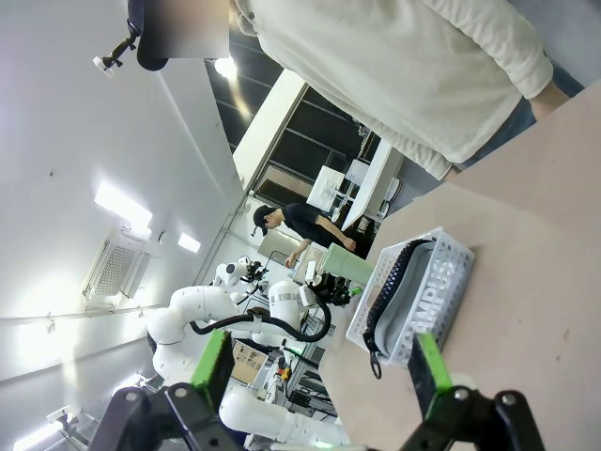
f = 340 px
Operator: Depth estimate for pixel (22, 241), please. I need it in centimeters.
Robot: 207.6 cm
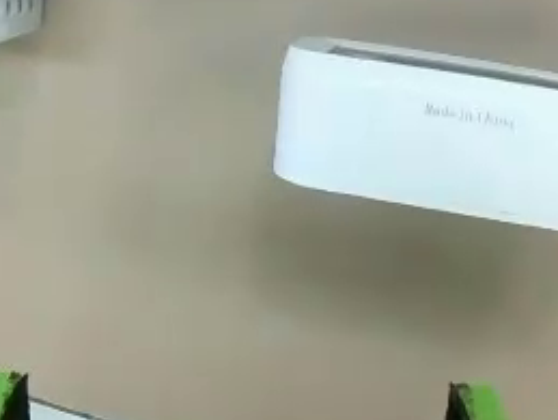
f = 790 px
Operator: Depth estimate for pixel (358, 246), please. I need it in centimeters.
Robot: 34.4 cm
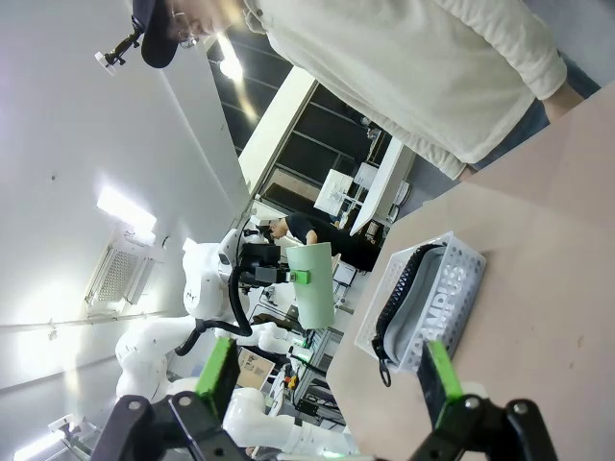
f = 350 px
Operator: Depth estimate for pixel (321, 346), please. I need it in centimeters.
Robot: 273.5 cm
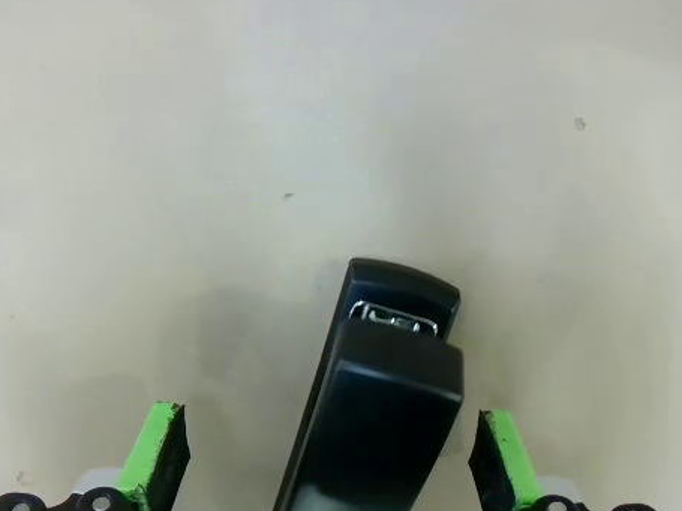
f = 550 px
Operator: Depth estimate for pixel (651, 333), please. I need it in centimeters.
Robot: 13.9 cm
